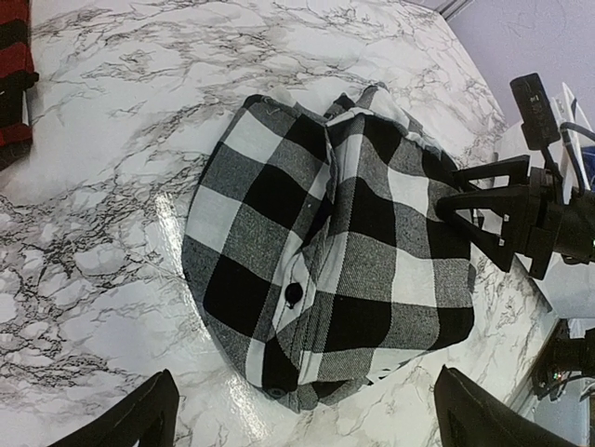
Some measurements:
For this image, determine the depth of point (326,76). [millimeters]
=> 335 millimeters
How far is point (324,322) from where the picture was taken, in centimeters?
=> 18.2 centimeters
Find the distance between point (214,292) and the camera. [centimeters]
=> 19.8 centimeters
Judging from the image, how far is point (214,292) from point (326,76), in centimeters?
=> 27.2 centimeters
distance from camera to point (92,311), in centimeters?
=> 18.5 centimeters
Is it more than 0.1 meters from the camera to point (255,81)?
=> yes
